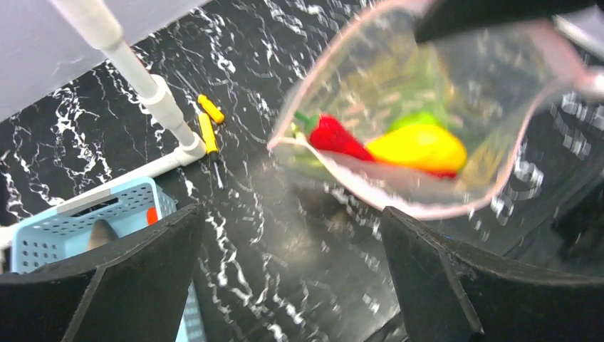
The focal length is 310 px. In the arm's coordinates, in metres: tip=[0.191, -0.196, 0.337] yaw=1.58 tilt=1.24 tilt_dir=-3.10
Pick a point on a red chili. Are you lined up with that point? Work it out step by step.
Red chili: at (330, 138)
Going straight down, the gripper lands at: (316, 265)
Offset right in the image ≈ 0.022 m
Offset up in the image ≈ 0.079 m
Image right, in the arm's axes = (cos(yaw), sin(yaw)) = (cos(1.58), sin(1.58)) = (-0.009, 1.000)
Image up, in the arm's axes = (-sin(yaw), cos(yaw)) = (-1.000, -0.009)
Move = offset right · image right + offset up · image up = 0.022 · (-0.009, 1.000) + 0.079 · (-1.000, -0.009) = (-0.079, 0.021) m
Target = tip + move = (0.191, -0.196) + (-0.079, 0.021) = (0.112, -0.175) m
Distance to move = √((-0.079)² + 0.021²) = 0.082 m
Lined up (within 0.02 m)? 0.082 ≥ 0.02, so no
